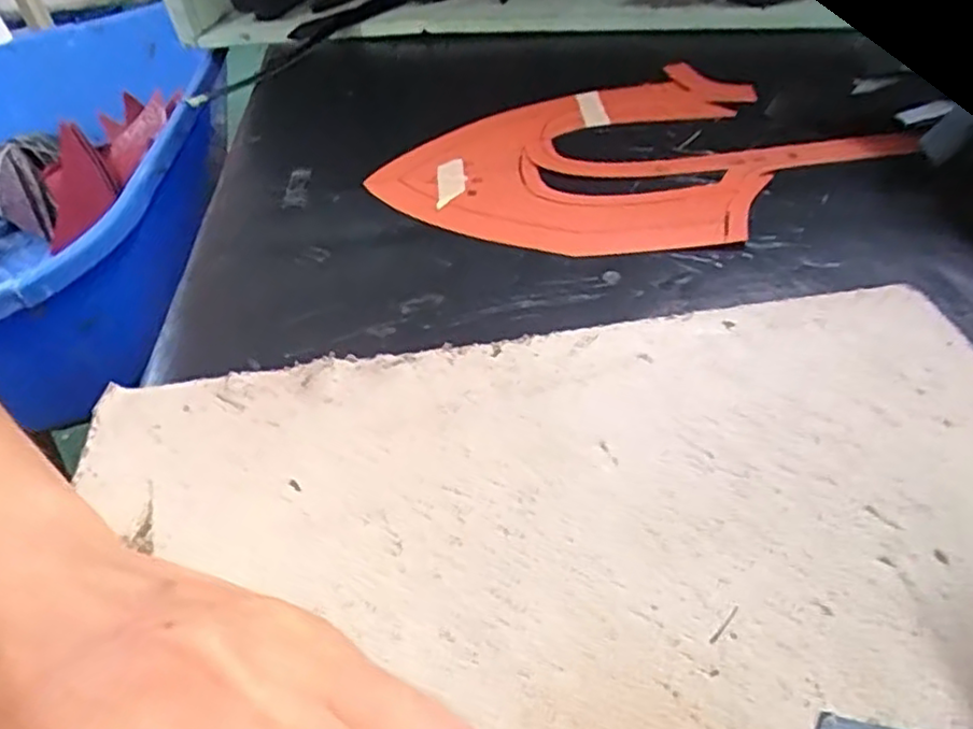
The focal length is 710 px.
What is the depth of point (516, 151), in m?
0.397
